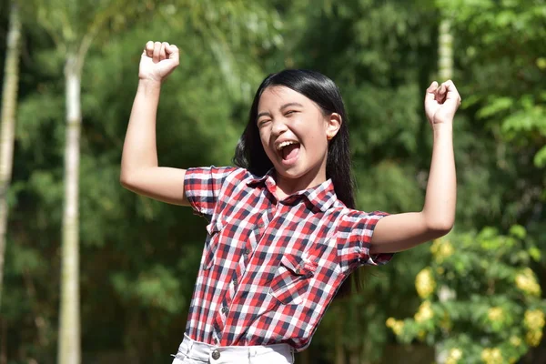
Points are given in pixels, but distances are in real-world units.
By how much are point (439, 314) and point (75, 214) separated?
4959mm

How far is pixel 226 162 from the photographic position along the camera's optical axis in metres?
15.5

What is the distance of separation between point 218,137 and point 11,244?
334 cm

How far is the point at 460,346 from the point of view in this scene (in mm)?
10048

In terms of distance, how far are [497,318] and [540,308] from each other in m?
0.45

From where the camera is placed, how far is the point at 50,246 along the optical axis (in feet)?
61.0

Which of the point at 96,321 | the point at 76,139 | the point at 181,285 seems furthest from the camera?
the point at 96,321

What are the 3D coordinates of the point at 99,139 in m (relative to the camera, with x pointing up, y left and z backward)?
(0.44, 1.82, -17.29)

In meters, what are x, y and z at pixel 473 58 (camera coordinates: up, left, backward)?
(0.89, -1.44, -11.81)

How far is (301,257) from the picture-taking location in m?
2.87

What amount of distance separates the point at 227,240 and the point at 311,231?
151mm

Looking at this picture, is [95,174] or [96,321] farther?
[96,321]

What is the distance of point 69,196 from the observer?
14.1m

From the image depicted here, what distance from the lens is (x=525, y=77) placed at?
438 inches

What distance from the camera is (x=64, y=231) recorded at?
14.2m

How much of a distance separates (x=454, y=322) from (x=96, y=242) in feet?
22.2

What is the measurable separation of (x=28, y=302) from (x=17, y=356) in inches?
95.8

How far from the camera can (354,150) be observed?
16600mm

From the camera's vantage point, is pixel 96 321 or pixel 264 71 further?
pixel 96 321

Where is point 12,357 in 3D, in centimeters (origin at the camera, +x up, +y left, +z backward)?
(-224, 334, -2105)

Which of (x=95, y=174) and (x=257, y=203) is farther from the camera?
(x=95, y=174)

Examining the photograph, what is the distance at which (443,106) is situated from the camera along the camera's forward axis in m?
2.83

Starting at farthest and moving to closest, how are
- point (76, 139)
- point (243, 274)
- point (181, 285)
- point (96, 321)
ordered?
point (96, 321), point (181, 285), point (76, 139), point (243, 274)
